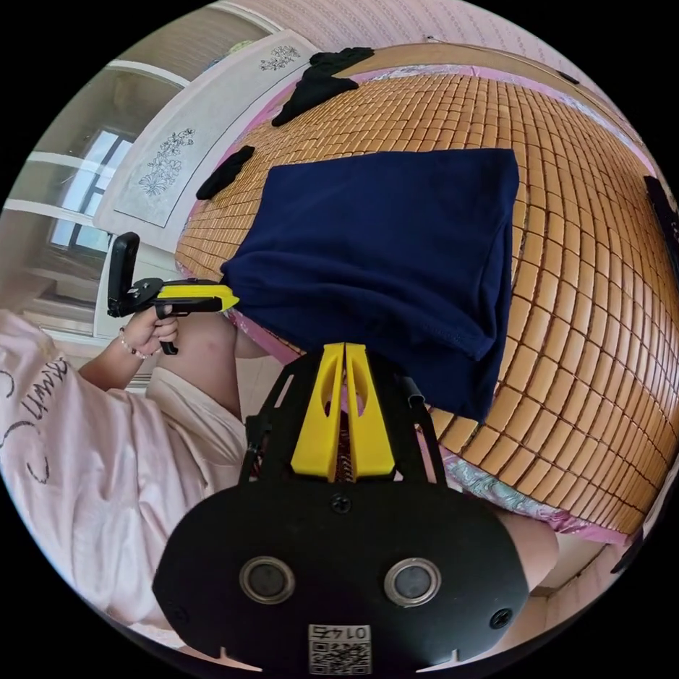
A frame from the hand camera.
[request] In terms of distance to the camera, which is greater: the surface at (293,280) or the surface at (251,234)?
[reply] the surface at (251,234)
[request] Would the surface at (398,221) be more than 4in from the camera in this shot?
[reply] yes
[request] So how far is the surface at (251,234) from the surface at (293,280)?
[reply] 7.5in
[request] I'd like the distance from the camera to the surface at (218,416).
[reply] 11.8in
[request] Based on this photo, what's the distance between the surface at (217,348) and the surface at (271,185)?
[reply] 14.1in
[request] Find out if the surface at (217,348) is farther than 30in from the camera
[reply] no
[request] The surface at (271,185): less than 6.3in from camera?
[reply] no
